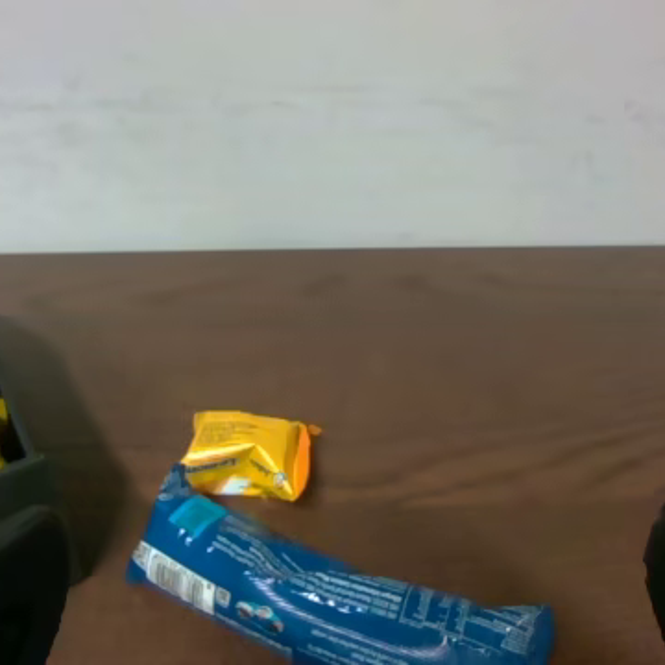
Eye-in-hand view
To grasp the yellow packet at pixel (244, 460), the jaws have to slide left.
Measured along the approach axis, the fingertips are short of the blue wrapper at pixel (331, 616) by 3.5 inches.
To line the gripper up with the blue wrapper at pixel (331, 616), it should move 0.3 inches to the left and 4.7 inches down.
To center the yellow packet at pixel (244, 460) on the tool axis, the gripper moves 2.3 inches to the left and 4.7 inches down.
